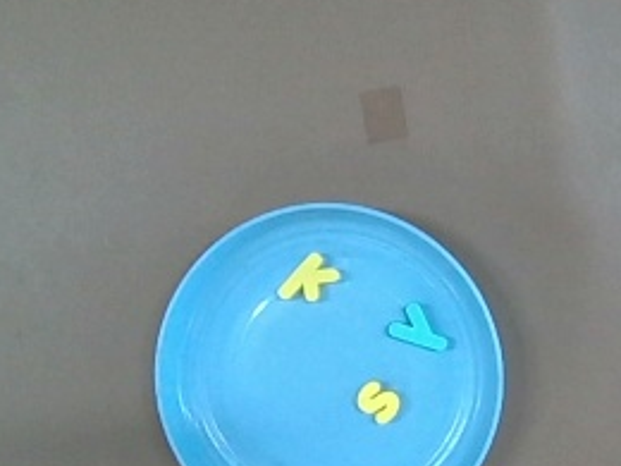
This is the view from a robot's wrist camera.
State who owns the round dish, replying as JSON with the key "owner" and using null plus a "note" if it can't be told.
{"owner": null, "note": "The photo can't show who owns the dish."}
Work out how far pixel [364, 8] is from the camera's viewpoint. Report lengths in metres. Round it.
The estimated depth of pixel [364, 8] from the camera is 0.55 m.
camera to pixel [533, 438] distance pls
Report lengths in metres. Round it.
The z-distance from the camera to pixel [533, 438] is 0.52 m.
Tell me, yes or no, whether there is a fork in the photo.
No, there is no fork in view.
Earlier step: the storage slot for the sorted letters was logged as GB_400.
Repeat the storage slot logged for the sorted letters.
GB_400
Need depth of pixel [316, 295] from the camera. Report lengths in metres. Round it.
Looking through the camera, pixel [316, 295] is about 0.54 m away.
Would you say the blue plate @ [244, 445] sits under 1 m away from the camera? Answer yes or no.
Yes
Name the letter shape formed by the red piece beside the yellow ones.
No red piece; it's turquoise, shaped like Y.
